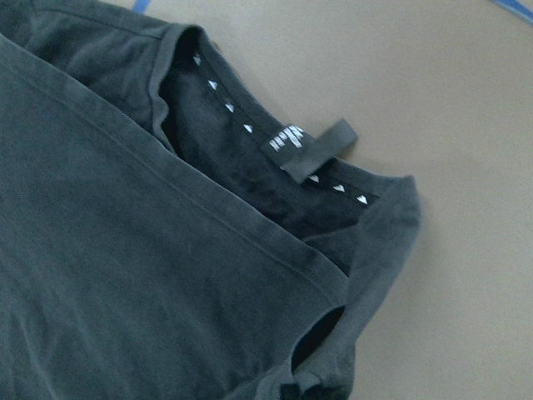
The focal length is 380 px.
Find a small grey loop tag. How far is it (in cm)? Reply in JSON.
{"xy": [339, 137], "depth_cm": 26.0}
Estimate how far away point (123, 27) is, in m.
0.282
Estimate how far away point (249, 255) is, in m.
0.257
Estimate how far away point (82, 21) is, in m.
0.287
